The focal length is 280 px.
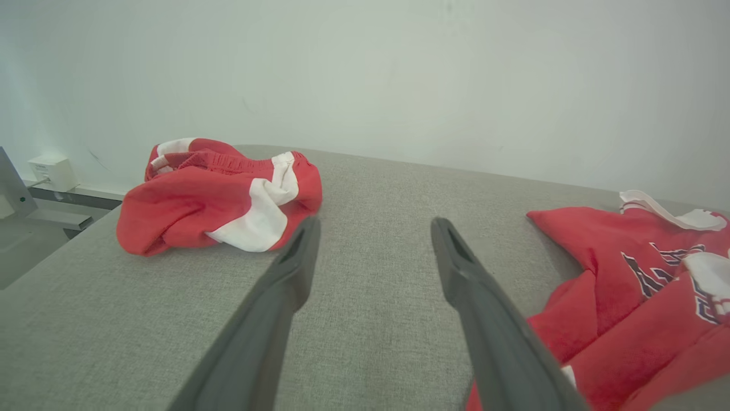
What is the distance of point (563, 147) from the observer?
23.69 inches

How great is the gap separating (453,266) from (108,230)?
351 millimetres

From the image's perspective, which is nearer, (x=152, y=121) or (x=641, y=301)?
(x=641, y=301)

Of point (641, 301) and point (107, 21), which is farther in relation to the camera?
point (107, 21)

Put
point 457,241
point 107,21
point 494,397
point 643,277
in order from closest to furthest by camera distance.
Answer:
1. point 494,397
2. point 457,241
3. point 643,277
4. point 107,21

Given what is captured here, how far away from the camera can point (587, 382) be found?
0.16 m

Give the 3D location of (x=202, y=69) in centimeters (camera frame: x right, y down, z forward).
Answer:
(-34.9, -31.8, 58.2)

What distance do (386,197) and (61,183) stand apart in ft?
3.16

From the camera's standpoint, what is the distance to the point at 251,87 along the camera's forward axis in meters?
0.59

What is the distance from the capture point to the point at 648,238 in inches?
11.73

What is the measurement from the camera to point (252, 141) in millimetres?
656

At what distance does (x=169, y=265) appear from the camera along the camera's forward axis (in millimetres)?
234

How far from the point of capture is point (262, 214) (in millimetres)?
237

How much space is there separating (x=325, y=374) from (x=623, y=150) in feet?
2.57

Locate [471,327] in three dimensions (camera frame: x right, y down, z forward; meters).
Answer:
(0.030, 0.031, 0.075)

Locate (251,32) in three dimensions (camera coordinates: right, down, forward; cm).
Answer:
(-22.5, -36.9, 54.0)

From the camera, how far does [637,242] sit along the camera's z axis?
278 millimetres

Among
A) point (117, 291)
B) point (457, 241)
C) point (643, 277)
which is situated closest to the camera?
point (457, 241)

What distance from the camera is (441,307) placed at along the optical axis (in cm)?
21.8

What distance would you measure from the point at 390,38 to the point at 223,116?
409 millimetres

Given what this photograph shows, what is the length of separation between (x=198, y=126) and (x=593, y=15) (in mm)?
857

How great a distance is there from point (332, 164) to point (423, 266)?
0.765 ft

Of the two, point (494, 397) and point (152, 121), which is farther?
point (152, 121)
